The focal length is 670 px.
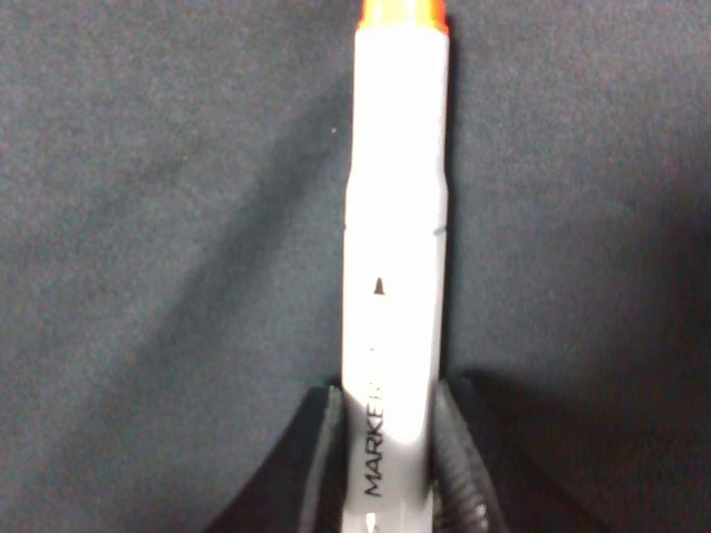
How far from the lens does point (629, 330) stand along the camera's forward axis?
4.66 inches

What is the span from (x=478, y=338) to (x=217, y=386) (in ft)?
0.156

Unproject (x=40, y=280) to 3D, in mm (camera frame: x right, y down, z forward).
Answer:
(-56, 2, 118)

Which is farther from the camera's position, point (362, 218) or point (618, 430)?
point (618, 430)

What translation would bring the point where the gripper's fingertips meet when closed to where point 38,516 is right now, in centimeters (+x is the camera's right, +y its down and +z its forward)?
(-6.3, 1.6, 0.2)

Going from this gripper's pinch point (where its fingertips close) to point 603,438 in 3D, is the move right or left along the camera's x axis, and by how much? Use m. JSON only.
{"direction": "right", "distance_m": 0.040}

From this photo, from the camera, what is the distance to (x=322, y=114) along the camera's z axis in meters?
0.113

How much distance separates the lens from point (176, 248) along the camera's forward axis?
117 millimetres

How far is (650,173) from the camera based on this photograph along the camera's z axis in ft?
0.374

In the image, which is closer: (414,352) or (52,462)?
(414,352)

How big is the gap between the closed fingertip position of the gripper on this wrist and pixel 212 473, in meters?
0.031

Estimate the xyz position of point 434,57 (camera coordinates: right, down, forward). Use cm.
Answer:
(1.1, -3.0, 9.6)

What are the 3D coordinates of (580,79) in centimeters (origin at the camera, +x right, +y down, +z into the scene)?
(3.6, -3.1, 11.1)

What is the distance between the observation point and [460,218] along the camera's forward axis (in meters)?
0.115

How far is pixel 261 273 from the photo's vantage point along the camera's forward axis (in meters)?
0.118

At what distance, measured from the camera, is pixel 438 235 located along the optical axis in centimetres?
10.2

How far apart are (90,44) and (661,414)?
0.381 feet

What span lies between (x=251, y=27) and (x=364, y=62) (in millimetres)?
24

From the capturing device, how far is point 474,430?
0.333 ft

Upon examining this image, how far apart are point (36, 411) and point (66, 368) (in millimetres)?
10

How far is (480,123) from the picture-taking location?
11.3cm

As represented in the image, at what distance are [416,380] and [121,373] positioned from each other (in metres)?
0.054
